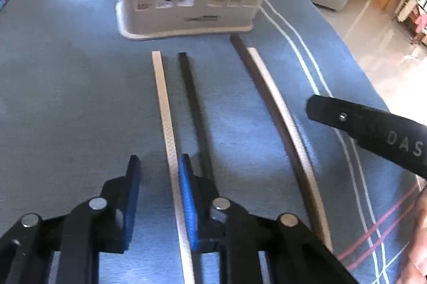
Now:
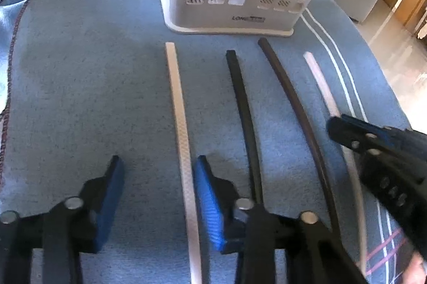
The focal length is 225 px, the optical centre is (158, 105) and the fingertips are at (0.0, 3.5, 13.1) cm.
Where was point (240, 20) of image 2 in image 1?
[192, 20]
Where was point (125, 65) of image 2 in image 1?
[80, 76]
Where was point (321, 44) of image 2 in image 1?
[282, 36]
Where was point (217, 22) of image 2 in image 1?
[169, 25]
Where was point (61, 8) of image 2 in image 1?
[21, 28]
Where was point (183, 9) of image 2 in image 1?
[133, 16]
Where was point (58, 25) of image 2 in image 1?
[19, 44]
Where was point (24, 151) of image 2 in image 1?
out of view
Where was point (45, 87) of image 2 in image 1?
[7, 103]
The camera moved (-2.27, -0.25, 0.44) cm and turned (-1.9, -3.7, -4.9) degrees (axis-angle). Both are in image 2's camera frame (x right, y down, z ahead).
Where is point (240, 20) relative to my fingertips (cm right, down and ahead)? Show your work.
In image 1: (192, 20)
Lens distortion: too large to triangulate
Depth by eye: about 17.5 cm
Right of the camera: about 7.1 cm
Down from the camera: about -7.3 cm
From the fingertips = (right, down, depth) - fingertips = (7.1, -7.3, 17.5) - (0.0, 3.5, 13.1) = (7.1, -10.8, 4.4) cm
Would the fingertips close on that exact spot? no
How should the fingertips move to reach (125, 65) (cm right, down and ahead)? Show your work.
In image 1: (80, 76)
Lens distortion: too large to triangulate
Depth by eye: about 15.7 cm
Right of the camera = (x - centre x) * depth / focal length = (125 - 158) * 15.7 / 225 = -2.3 cm
Down from the camera = (y - centre y) * depth / focal length = (65 - 105) * 15.7 / 225 = -2.8 cm
From the fingertips = (right, down, depth) - fingertips = (-2.3, -2.8, 15.7) - (0.0, 3.5, 13.1) = (-2.3, -6.3, 2.6) cm
Would the fingertips close on that exact spot? no
